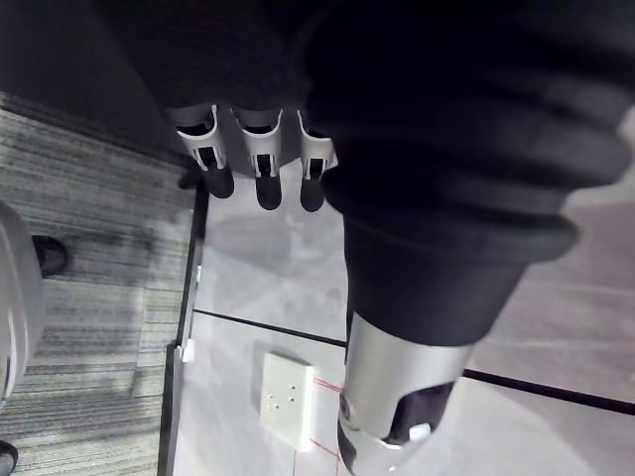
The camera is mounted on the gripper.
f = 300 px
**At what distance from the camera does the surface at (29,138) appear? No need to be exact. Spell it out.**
Forty-eight centimetres.

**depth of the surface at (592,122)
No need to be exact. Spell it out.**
Four centimetres.

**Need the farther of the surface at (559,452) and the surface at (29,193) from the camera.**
The surface at (29,193).

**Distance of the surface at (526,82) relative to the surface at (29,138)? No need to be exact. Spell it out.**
Sixty-nine centimetres.

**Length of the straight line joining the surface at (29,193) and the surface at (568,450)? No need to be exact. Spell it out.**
Seventy-one centimetres.

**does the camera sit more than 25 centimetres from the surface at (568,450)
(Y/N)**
N.

